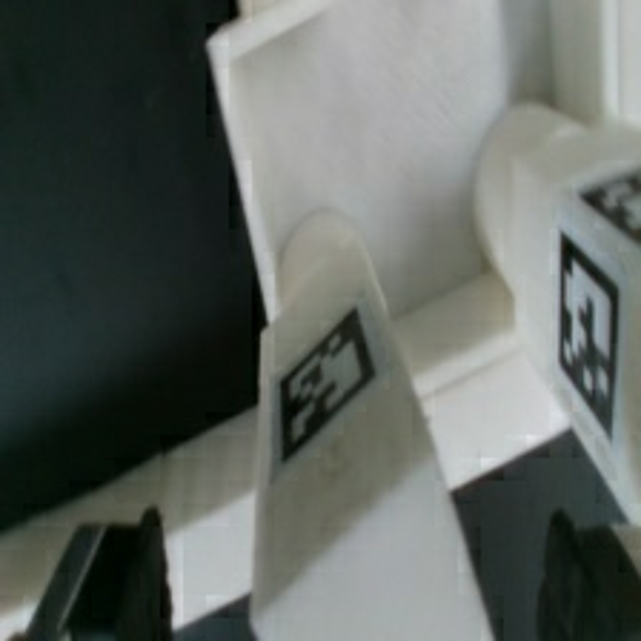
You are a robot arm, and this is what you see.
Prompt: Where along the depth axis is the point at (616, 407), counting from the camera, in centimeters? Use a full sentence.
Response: The point at (616, 407) has a depth from the camera of 9.5 cm.

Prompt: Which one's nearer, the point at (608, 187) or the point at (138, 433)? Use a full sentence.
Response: Of the point at (608, 187) and the point at (138, 433), the camera is closer to the point at (608, 187).

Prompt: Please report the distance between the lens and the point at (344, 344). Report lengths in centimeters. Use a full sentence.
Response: From the lens, the point at (344, 344) is about 9.8 cm away.

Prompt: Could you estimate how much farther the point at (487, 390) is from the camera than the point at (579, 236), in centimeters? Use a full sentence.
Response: From the viewpoint, the point at (487, 390) is farther than the point at (579, 236) by approximately 3.9 cm.

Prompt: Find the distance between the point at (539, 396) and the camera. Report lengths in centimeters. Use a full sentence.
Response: From the lens, the point at (539, 396) is about 14.4 cm away.

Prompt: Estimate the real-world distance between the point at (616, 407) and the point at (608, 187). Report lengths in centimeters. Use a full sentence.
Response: The Euclidean distance from the point at (616, 407) to the point at (608, 187) measures 3.0 cm.

